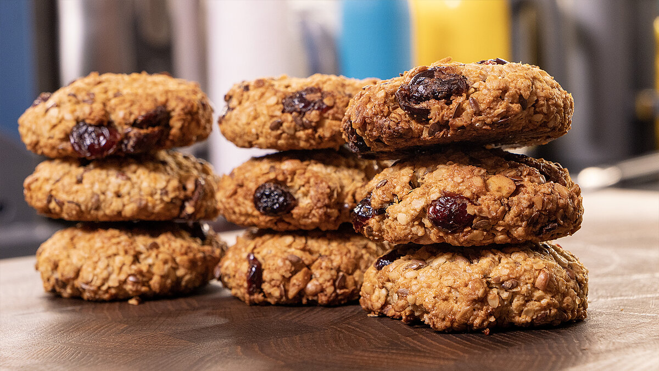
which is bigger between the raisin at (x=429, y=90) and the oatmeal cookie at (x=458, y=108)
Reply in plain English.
The oatmeal cookie is bigger.
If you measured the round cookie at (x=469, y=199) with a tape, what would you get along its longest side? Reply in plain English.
About 6.9 cm, I think.
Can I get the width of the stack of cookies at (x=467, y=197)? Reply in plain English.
My estimate is 6.8 cm.
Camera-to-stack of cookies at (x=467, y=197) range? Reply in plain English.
Roughly 30.1 cm from the viewpoint.
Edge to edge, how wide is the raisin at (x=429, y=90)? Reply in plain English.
Just about 1.5 cm.
